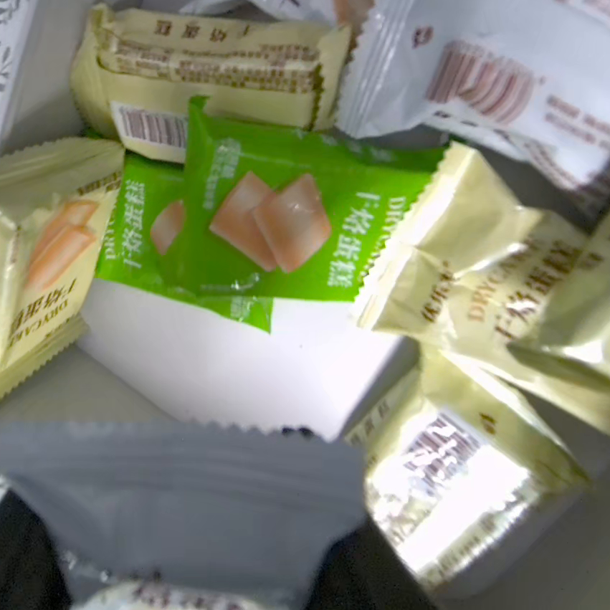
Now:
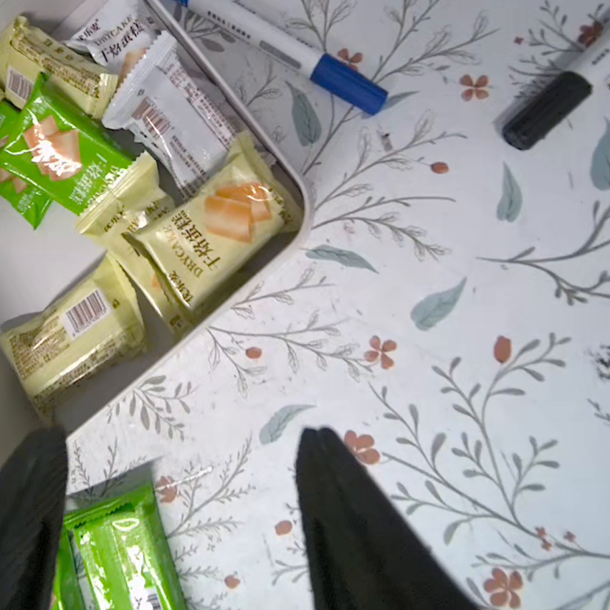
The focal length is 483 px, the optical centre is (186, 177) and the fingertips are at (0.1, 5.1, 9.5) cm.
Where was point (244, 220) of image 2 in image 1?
out of view
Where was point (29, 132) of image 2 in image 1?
[220, 217]
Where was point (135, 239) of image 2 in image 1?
[556, 357]
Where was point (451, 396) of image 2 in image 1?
out of view
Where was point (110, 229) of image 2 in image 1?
[440, 315]
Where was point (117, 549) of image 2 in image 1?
out of view
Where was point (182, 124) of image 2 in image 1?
[560, 62]
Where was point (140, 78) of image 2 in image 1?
[404, 5]
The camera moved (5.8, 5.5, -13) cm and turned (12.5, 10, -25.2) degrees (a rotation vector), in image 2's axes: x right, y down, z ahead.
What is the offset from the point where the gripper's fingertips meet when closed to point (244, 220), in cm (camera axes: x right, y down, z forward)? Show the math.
Same point in image 1: out of view, so can't triangulate
Estimated depth ≈ 22.7 cm
Right of the camera = (x − centre x) × depth / focal length = (244 − 186) × 22.7 / 483 = 2.7 cm
Down from the camera = (y − centre y) × depth / focal length = (220 − 177) × 22.7 / 483 = 2.0 cm
Offset = (right, down, depth) − fingertips = (2.7, 2.0, 22.7) − (0.1, 5.1, 9.5) = (2.6, -3.1, 13.2) cm
Between the fingers? no
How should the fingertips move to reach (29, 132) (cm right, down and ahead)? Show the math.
Same point in image 1: (220, 217)
Lens distortion: small
With the camera's turn undone = (220, 217) rotated by (-12.5, -10, 25.2) degrees = (92, 317)
Disparity in y = 317 − 132 = 185 px
Pixels from centre = 317 − 177 = 140 px
Depth = (focal length × move down − pixels from centre × move ahead) / disparity = (483 × 5.5 − 140 × (-13)) / 185 = (2656.5 − (-1820)) / 185 = 4476.5 / 185 = 24.2 cm
Right of the camera ≈ -7.8 cm
Down from the camera ≈ -2.1 cm
Offset = (right, down, depth) − fingertips = (-7.8, -2.1, 24.2) − (0.1, 5.1, 9.5) = (-7.9, -7.2, 14.7) cm
Between the fingers? no
